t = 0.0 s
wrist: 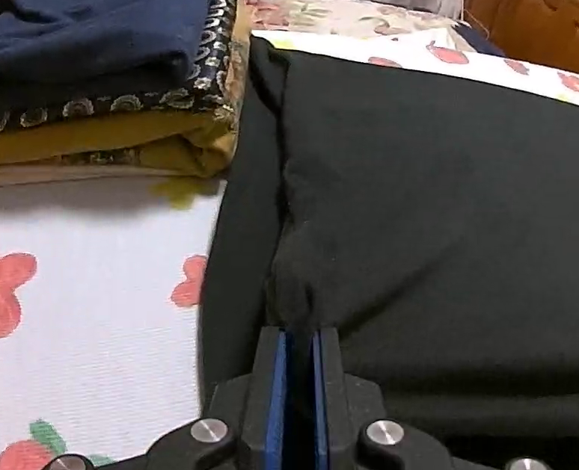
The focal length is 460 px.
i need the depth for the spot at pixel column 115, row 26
approx. 7.2 inches
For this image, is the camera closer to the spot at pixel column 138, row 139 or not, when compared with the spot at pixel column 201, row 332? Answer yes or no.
no
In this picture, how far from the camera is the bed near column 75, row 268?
approx. 7.4 inches
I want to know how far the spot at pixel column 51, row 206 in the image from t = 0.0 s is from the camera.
approx. 8.3 inches
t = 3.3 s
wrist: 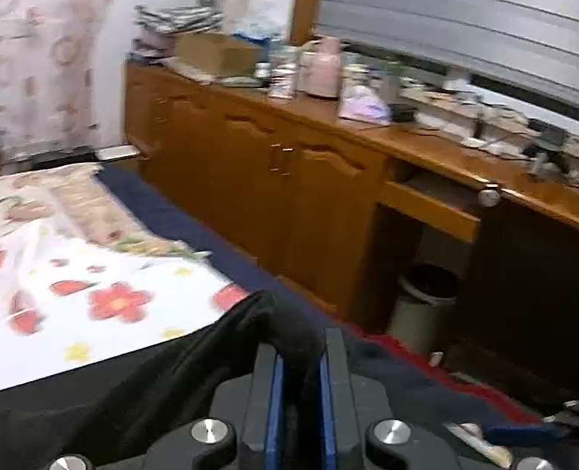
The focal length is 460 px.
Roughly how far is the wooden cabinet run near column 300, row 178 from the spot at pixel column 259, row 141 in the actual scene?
approx. 8.5 inches
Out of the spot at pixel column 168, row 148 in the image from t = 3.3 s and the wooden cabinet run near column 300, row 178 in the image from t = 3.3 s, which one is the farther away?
the spot at pixel column 168, row 148 in the image from t = 3.3 s
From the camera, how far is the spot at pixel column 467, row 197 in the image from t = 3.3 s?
approx. 49.7 inches
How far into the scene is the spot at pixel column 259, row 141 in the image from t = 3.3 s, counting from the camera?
approx. 62.9 inches
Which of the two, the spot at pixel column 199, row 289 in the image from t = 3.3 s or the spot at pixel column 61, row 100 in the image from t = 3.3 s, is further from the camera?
the spot at pixel column 61, row 100 in the image from t = 3.3 s
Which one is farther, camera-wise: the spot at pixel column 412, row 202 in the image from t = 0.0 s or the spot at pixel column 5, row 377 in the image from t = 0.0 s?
the spot at pixel column 412, row 202 in the image from t = 0.0 s
